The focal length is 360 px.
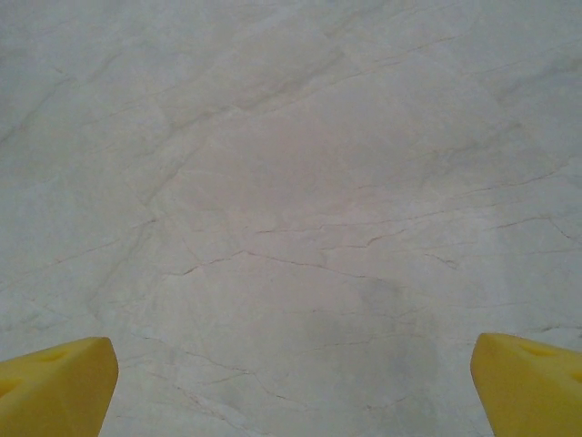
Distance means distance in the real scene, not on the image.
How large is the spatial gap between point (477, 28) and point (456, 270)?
0.18 meters

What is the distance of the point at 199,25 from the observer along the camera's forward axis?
32.2 cm

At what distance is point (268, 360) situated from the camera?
0.24 meters

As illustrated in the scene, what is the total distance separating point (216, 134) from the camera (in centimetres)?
29.3

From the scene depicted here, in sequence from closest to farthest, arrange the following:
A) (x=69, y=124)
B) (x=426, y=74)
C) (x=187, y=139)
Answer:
1. (x=426, y=74)
2. (x=187, y=139)
3. (x=69, y=124)

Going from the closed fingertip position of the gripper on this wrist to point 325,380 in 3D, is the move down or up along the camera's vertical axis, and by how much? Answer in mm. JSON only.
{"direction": "down", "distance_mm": 70}

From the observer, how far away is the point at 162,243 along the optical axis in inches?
11.20

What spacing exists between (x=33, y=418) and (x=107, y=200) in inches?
10.55

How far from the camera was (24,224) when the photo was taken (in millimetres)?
324

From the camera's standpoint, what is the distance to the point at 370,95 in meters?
0.27

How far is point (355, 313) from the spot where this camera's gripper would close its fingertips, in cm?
15.4

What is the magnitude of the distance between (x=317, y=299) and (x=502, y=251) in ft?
0.40

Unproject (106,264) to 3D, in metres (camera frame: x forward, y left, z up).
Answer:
(0.293, 0.148, -0.037)

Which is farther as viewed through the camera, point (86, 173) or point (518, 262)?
point (86, 173)

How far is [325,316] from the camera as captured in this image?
24.2 centimetres

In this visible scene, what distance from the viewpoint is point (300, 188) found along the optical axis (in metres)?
0.27

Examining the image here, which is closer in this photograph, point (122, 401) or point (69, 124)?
point (122, 401)

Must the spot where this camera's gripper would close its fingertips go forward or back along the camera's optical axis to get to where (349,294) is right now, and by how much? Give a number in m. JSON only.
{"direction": "forward", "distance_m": 0.149}

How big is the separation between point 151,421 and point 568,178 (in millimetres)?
327

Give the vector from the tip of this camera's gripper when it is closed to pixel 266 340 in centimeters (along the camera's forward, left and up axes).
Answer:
(15.6, 1.5, -4.9)

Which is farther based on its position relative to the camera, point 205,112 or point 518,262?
point 205,112

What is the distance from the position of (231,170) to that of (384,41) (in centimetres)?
15.5

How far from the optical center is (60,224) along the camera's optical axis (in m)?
0.31

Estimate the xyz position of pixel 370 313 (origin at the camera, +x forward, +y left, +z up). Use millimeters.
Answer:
(236, -55, -62)

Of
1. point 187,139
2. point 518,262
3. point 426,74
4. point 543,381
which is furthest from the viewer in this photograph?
point 187,139

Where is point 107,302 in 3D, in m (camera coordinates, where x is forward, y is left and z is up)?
(0.286, 0.144, -0.067)

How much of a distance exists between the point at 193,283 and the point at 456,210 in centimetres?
19.5
